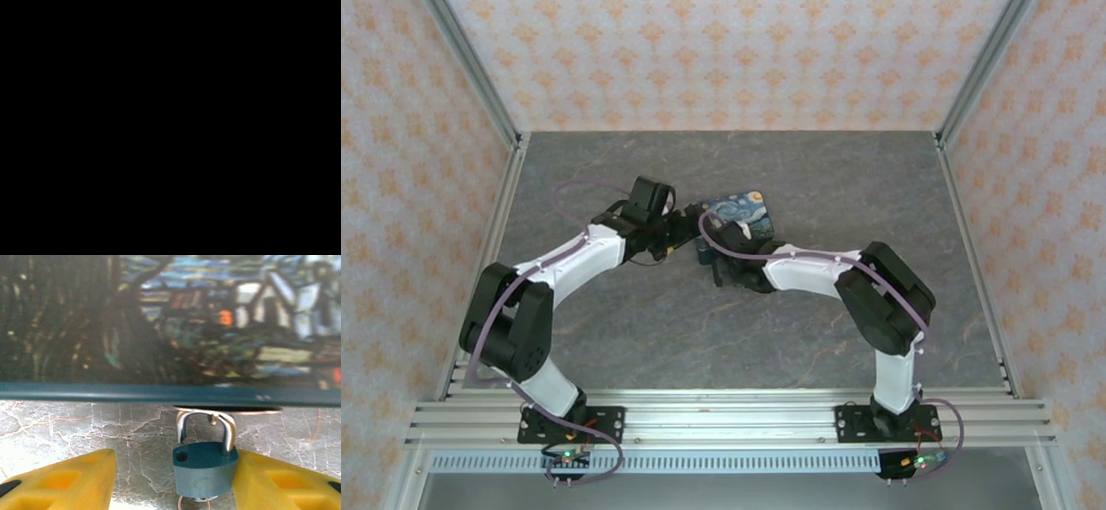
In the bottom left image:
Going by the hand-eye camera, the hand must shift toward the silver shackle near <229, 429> up.
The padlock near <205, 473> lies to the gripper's right.
